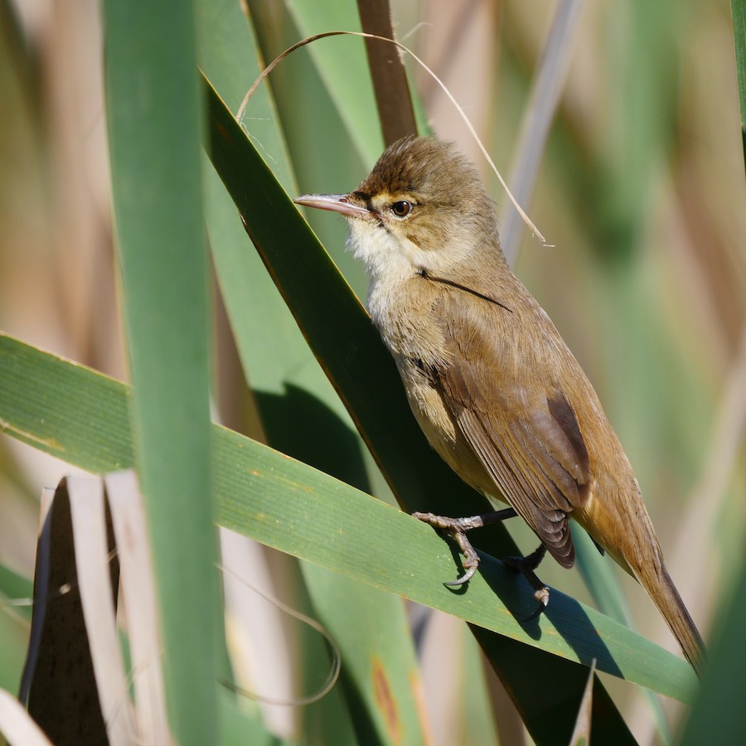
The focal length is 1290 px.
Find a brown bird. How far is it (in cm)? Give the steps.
Position in the image: (494, 372)
Endpoints: (375, 169), (697, 666)
Size in the image = sqrt((697 - 375)^2 + (666 - 169)^2) = 592 px
Actual size ≈ 12.3 cm
Distance from the camera = focal length * actual size / size in the image = 1290 * 12.3 / 592 = 26.8 cm
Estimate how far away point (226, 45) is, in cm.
23.5
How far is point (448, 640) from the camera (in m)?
0.300
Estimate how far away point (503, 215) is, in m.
0.303
